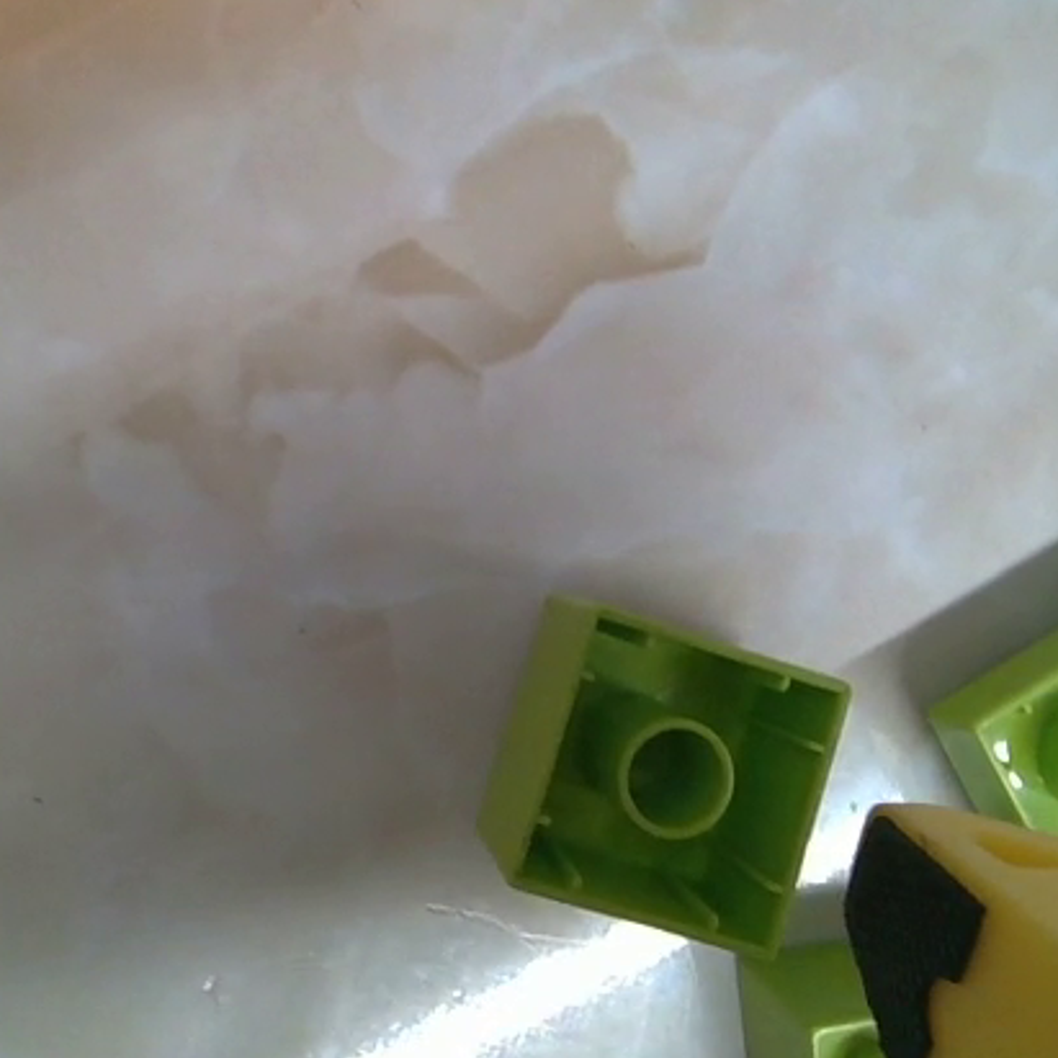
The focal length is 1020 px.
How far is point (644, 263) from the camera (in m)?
0.136
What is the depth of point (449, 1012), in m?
0.129
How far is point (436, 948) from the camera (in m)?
0.130
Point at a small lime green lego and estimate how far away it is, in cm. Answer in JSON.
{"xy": [662, 760], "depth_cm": 12.2}
